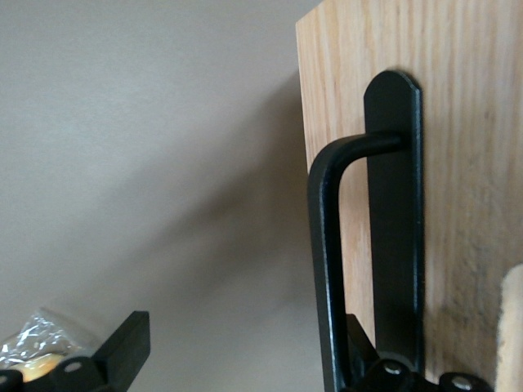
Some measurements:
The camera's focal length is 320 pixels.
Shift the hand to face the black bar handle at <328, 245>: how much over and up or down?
Right by 3.4 cm, up by 4.6 cm.
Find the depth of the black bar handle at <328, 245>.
10.6 cm.
